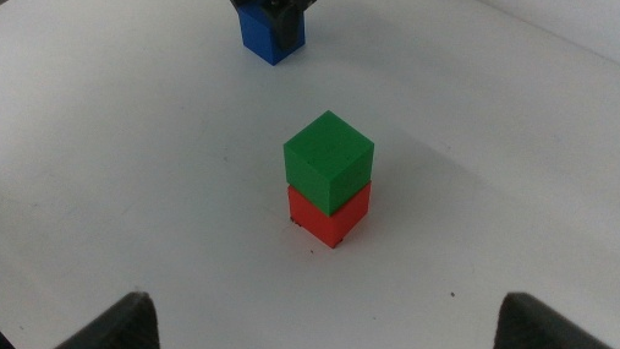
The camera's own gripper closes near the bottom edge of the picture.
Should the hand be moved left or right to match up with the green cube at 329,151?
Right, no doubt.
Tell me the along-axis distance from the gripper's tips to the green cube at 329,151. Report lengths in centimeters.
28.4 cm ahead.
